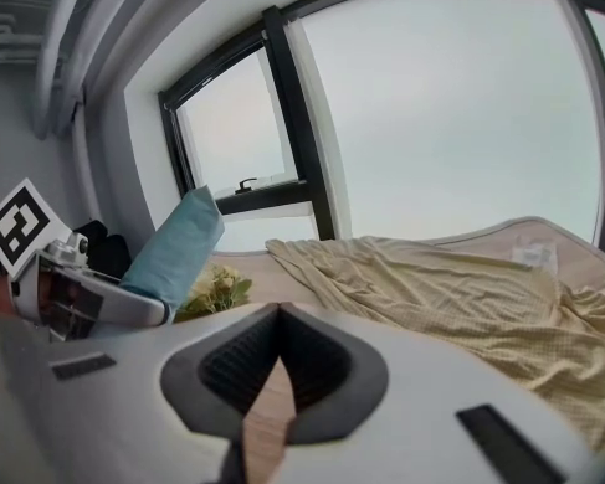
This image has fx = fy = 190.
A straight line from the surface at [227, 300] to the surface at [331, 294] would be 21.7 centimetres long.
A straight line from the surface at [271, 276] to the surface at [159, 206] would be 93.5 centimetres long.
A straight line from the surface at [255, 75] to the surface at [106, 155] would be 133.8 centimetres long.
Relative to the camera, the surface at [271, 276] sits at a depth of 49.6 centimetres.
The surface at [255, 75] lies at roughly 70.5 centimetres from the camera.
